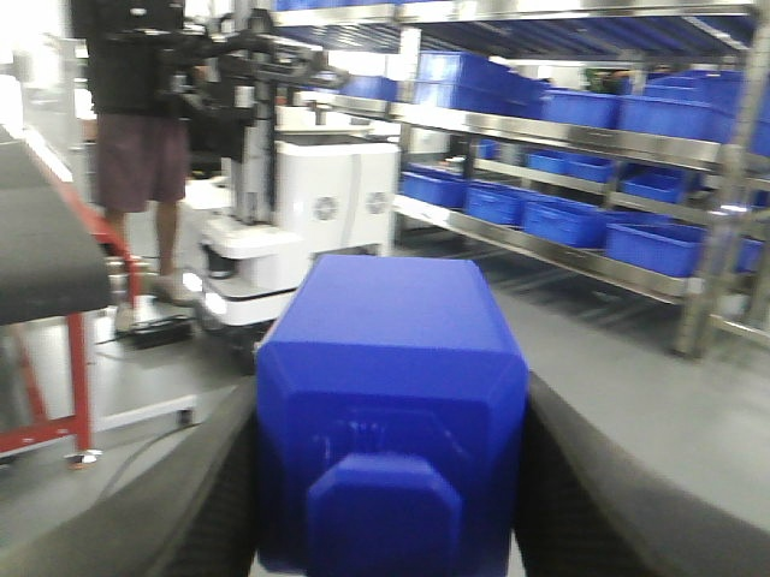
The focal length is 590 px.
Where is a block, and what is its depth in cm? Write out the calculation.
Position in the image: (391, 362)
Edges: (258, 415), (523, 415)
Size in pixels = 523 - 258 = 265 px
Real size ~ 4.3 cm
Depth = focal length * real size / size in pixels = 590 * 4.3 / 265 = 9.6 cm
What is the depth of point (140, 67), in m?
2.17
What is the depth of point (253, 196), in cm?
213.4
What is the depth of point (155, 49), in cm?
215.5
